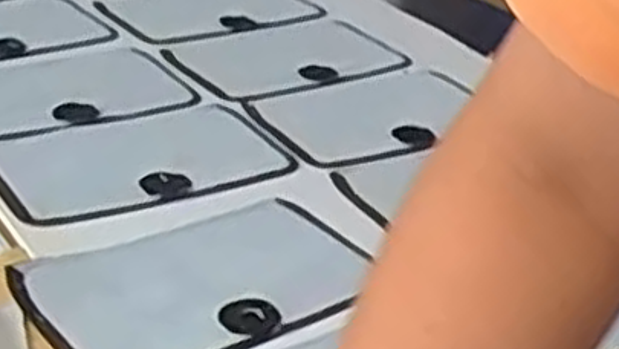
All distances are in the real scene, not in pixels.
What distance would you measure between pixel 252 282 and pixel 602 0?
0.48 meters

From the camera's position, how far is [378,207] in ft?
2.77

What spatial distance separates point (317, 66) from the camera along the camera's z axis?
3.311 feet

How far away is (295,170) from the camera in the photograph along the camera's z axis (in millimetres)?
829

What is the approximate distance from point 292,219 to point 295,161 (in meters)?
0.08

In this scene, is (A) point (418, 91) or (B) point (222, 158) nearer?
(B) point (222, 158)

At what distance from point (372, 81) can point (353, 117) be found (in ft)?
0.20

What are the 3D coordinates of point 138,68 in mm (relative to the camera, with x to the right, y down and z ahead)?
(-156, -97, 987)

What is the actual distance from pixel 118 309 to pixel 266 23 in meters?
0.52

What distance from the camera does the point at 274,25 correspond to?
110.8cm

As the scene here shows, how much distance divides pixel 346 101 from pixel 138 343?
40.7 cm

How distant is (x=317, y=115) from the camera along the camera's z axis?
0.94m

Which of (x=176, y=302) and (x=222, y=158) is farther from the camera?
(x=222, y=158)

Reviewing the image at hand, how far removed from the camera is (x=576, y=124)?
295 millimetres

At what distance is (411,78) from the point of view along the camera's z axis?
101.3cm

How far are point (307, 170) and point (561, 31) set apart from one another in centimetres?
58.0

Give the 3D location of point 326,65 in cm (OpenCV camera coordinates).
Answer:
(1.7, -10.6, 103.6)

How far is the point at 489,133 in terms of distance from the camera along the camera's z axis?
32.4cm

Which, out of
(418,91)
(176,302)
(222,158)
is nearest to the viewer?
(176,302)

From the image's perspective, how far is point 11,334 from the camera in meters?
0.64

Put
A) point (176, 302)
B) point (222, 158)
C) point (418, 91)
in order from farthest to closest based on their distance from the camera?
point (418, 91) → point (222, 158) → point (176, 302)

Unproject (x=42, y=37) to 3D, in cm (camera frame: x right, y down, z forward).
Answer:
(-25.4, -13.0, 103.6)
